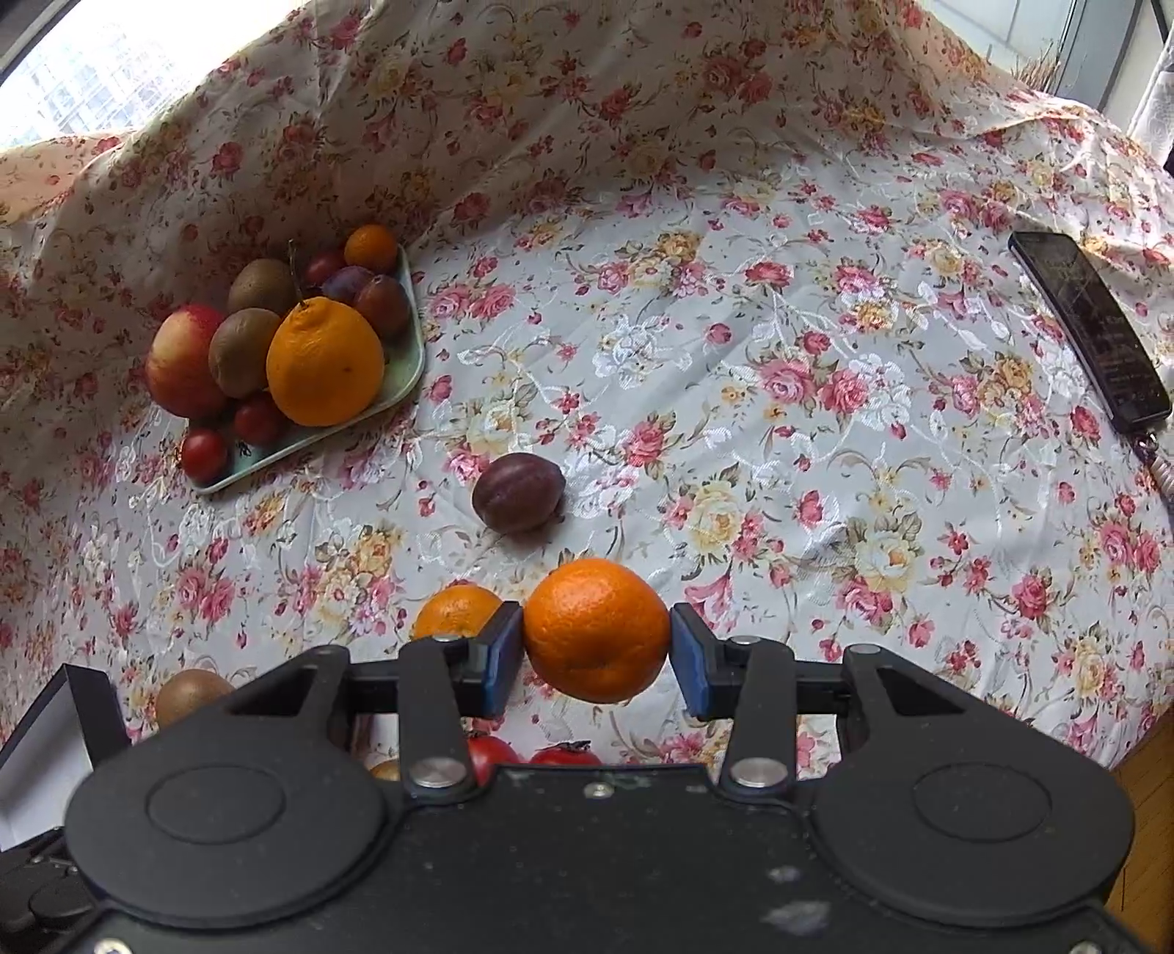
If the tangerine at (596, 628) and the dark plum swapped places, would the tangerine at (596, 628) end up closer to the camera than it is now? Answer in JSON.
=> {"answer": "no"}
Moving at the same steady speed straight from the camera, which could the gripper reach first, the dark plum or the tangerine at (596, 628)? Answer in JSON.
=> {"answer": "the tangerine"}
